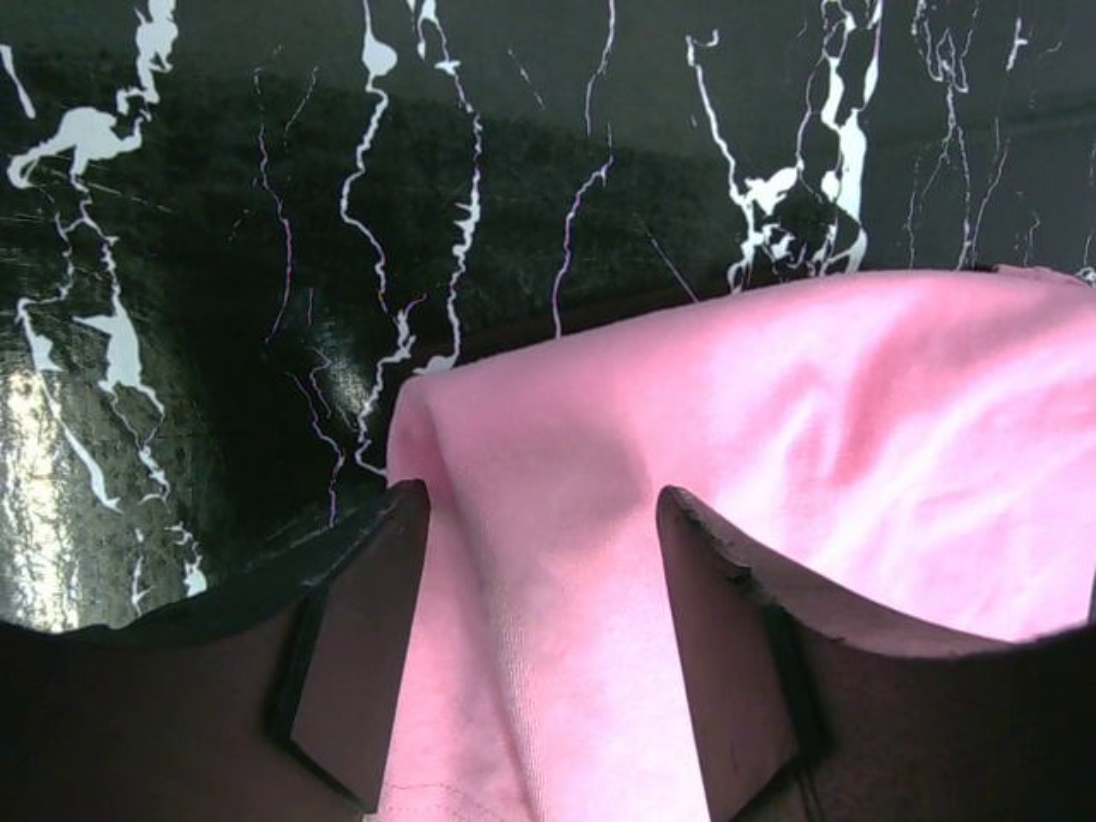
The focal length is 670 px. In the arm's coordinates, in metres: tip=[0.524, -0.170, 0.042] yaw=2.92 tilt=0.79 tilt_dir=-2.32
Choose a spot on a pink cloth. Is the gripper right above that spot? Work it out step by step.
Pink cloth: at (893, 427)
Going straight down, the gripper lands at: (542, 503)
Gap right in the image ≈ 0.108 m
Gap up in the image ≈ 0.009 m
Image right, in the arm's axes = (cos(yaw), sin(yaw)) = (cos(2.92), sin(2.92)) = (-0.976, 0.220)
Image up, in the arm's axes = (-sin(yaw), cos(yaw)) = (-0.220, -0.976)
Move = gap right × image right + gap up × image up = 0.108 × (-0.976, 0.220) + 0.009 × (-0.220, -0.976) = (-0.107, 0.015) m
New position = tip + move = (0.524, -0.170) + (-0.107, 0.015) = (0.417, -0.155) m
Distance to move = √((-0.107)² + 0.015²) = 0.108 m
Lined up (within 0.02 m)? 0.108 ≥ 0.02, so no
